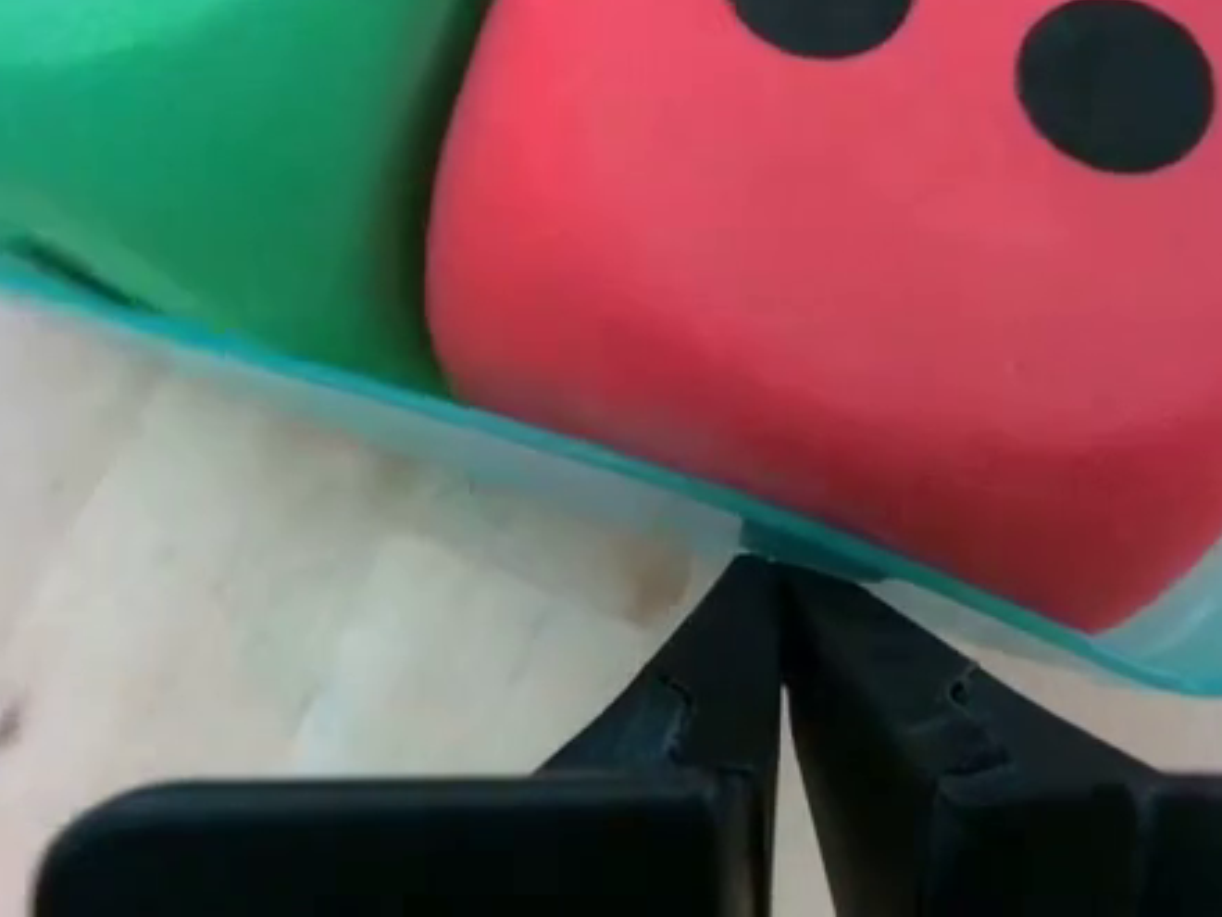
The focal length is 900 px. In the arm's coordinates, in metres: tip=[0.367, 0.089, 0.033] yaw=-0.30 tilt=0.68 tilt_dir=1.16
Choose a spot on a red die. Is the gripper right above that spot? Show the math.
Red die: at (915, 282)
Where the gripper would land: (782, 583)
Error right in the image ≈ 0.005 m
Error up in the image ≈ 0.019 m
Image right, in the arm's axes = (cos(yaw), sin(yaw)) = (cos(-0.30), sin(-0.30)) = (0.955, -0.296)
Image up, in the arm's axes = (-sin(yaw), cos(yaw)) = (0.296, 0.955)
Move = error right · image right + error up · image up = 0.005 · (0.955, -0.296) + 0.019 · (0.296, 0.955) = (0.010, 0.017) m
Target = tip + move = (0.367, 0.089) + (0.010, 0.017) = (0.377, 0.106) m
Length of the move = √(0.010² + 0.017²) = 0.01972 m
Lined up (within 0.02 m)? 0.01972 < 0.02, so yes
